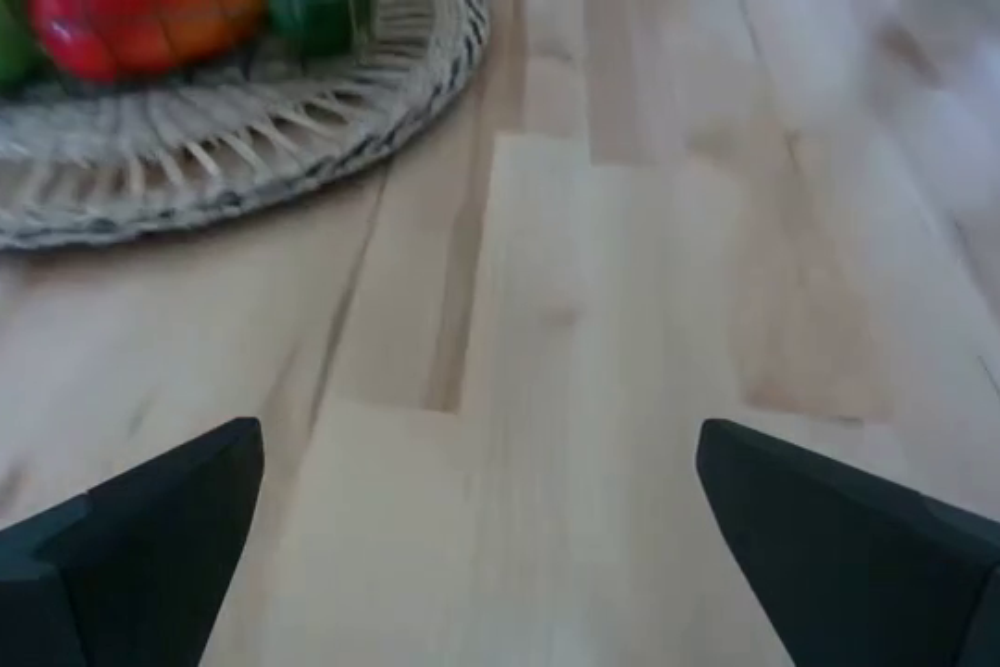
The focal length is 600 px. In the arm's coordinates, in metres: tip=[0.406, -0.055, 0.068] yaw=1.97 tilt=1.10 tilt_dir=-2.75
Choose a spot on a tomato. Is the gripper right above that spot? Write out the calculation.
Tomato: pixel (110, 37)
Spot straight below the gripper: (466, 577)
Offset right in the image ≈ -0.158 m
Offset up in the image ≈ 0.225 m
Image right, in the arm's axes = (cos(yaw), sin(yaw)) = (cos(1.97), sin(1.97)) = (-0.389, 0.921)
Image up, in the arm's axes = (-sin(yaw), cos(yaw)) = (-0.921, -0.389)
Move = offset right × image right + offset up × image up = -0.158 × (-0.389, 0.921) + 0.225 × (-0.921, -0.389) = (-0.146, -0.233) m
New position = tip + move = (0.406, -0.055) + (-0.146, -0.233) = (0.260, -0.288) m
Distance to move = √((-0.146)² + (-0.233)²) = 0.275 m
Lined up (within 0.02 m)? 0.275 ≥ 0.02, so no
